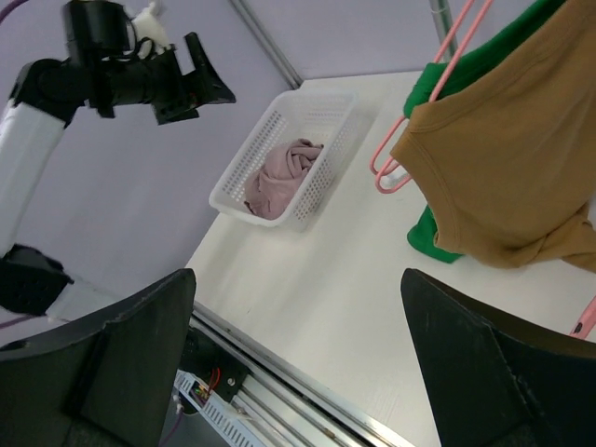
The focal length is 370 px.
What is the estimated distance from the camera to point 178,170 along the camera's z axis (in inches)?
36.36

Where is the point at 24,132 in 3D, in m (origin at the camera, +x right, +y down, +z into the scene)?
(-0.313, -0.107, 0.407)

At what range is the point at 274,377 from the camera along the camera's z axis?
2.123ft

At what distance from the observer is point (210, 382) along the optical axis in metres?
0.70

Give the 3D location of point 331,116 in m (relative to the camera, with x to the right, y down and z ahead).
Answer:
(0.070, -0.264, 0.871)

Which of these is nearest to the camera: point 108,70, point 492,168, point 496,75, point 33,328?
point 496,75

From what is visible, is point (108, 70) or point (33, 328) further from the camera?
point (33, 328)

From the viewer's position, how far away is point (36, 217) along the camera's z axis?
727 millimetres

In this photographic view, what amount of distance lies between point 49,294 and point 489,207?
54.5cm

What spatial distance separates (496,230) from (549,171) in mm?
86

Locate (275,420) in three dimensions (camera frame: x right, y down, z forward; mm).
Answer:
(-44, 320, 601)

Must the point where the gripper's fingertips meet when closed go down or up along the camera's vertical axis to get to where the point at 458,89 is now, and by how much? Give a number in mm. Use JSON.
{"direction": "up", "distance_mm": 135}

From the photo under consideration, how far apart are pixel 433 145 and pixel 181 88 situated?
1.287 ft

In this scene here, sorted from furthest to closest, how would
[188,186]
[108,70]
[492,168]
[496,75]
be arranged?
[188,186] → [108,70] → [492,168] → [496,75]

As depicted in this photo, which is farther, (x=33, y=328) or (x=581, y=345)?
(x=33, y=328)

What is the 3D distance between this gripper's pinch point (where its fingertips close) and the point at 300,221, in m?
0.59

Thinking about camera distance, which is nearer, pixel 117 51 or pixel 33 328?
pixel 117 51

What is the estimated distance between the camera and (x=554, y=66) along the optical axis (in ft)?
1.00

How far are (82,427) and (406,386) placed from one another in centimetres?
52.2

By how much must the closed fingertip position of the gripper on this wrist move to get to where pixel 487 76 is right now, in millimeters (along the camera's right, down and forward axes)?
(151, -140, 140)

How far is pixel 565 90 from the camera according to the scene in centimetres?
31.7

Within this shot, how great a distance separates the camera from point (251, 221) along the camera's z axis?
72.4 centimetres

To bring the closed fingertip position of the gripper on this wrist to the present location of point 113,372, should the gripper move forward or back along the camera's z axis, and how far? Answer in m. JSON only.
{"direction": "back", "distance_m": 0.064}

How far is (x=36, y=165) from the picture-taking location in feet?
1.39

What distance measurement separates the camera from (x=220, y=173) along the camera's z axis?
1016 mm

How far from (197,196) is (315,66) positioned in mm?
491
